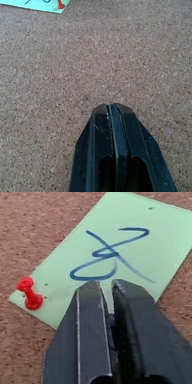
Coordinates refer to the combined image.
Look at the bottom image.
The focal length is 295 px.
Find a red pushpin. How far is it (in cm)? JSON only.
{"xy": [30, 292], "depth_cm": 11.4}
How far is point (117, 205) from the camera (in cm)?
14.8
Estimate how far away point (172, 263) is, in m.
0.121
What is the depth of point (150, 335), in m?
0.068
